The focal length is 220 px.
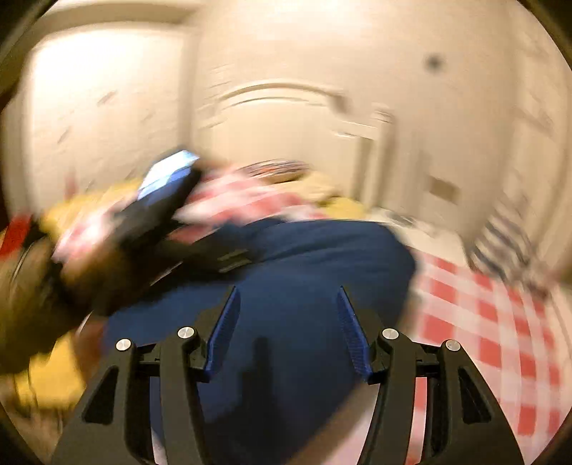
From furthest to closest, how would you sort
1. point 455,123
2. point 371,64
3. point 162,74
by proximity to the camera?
1. point 162,74
2. point 371,64
3. point 455,123

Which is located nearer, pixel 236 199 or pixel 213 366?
pixel 213 366

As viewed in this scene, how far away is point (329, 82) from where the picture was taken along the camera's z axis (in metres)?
1.006

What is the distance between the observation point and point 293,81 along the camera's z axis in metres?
1.062

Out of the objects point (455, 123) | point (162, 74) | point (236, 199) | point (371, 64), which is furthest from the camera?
point (162, 74)

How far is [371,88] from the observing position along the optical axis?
89.7cm

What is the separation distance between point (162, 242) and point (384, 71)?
4.027ft

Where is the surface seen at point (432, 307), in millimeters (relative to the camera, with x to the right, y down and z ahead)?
(246, 120, 304)

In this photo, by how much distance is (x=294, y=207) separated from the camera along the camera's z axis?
58.9 cm

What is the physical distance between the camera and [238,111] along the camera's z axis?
4.559 feet

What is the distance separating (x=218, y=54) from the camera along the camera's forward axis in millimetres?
1325

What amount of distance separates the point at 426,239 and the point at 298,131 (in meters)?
0.910

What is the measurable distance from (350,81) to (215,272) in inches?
47.80

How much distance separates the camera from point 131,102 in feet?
4.272

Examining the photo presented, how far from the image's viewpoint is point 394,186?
103.5 centimetres

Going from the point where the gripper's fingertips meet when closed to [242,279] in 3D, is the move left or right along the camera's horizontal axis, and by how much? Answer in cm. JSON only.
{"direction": "left", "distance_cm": 4.3}

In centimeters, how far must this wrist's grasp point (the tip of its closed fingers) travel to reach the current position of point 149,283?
13.8

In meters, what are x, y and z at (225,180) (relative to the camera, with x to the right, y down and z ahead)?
(-0.185, -0.170, 0.624)

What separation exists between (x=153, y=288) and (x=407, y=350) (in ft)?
0.673

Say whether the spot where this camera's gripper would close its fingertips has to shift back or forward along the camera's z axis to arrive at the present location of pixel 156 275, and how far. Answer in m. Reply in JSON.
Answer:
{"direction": "forward", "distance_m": 0.048}

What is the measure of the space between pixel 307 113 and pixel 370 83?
405 millimetres

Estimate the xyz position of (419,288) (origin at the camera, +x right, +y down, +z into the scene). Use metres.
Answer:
(0.244, 0.095, 0.348)

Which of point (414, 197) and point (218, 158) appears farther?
point (218, 158)

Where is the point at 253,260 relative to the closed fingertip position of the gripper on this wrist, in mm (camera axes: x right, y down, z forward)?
(-40, -10, 118)

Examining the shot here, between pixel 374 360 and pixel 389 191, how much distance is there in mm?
1152

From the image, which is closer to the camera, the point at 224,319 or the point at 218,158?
the point at 224,319

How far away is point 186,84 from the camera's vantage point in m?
1.639
